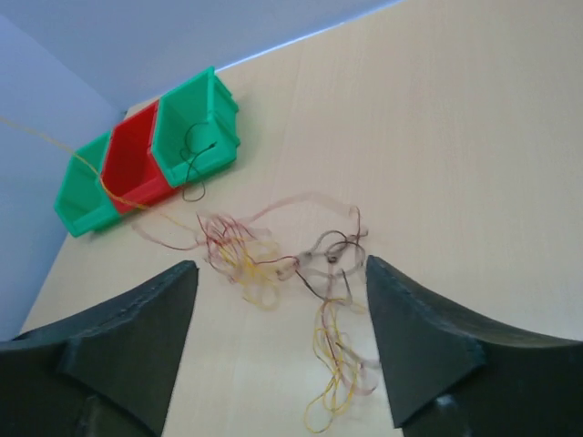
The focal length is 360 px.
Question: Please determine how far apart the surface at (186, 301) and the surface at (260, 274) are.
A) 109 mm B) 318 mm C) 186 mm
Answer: B)

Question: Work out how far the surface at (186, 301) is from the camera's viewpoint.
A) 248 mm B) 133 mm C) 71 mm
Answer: B)

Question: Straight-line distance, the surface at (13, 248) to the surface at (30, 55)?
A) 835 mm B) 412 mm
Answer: B)

